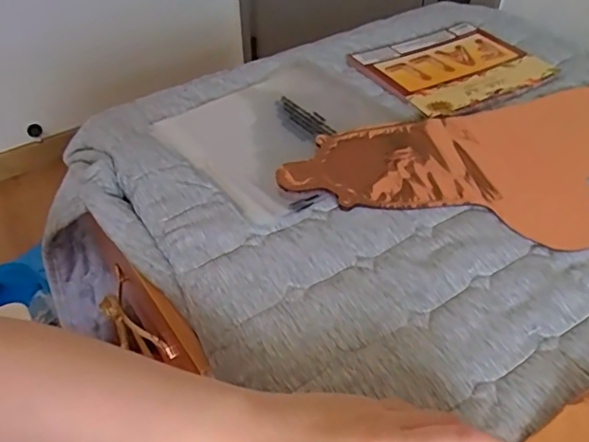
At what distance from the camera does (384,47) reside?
2.245 feet

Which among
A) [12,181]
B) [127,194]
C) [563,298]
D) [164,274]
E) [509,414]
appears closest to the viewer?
[509,414]

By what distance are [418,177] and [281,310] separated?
19.6 cm

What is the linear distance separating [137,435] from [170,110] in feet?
1.240

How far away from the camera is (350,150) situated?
516mm

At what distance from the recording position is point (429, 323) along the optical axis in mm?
389

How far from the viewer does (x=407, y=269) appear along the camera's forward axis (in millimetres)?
419

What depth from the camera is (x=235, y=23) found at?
2.461m

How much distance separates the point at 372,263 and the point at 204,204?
15.9cm

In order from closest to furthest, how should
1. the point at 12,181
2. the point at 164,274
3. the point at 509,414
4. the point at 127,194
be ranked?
1. the point at 509,414
2. the point at 164,274
3. the point at 127,194
4. the point at 12,181

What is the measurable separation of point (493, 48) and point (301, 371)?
51.3 cm

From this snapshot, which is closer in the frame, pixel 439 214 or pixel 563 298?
pixel 563 298

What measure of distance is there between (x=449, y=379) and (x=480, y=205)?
18.0 centimetres

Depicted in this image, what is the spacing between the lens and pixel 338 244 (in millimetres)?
444

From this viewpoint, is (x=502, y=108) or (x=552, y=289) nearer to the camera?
(x=552, y=289)

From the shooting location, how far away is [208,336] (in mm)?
403

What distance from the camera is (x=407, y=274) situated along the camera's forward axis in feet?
1.365

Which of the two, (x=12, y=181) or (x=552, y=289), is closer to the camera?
(x=552, y=289)

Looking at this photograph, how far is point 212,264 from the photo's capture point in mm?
428

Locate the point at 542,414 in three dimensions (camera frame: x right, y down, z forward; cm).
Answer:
(15.6, 12.1, 33.6)

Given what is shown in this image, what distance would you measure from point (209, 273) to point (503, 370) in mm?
226

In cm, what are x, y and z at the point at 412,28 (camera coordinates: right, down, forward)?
(15.8, -25.8, 71.9)

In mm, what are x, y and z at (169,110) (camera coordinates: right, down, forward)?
(-138, -122, 589)
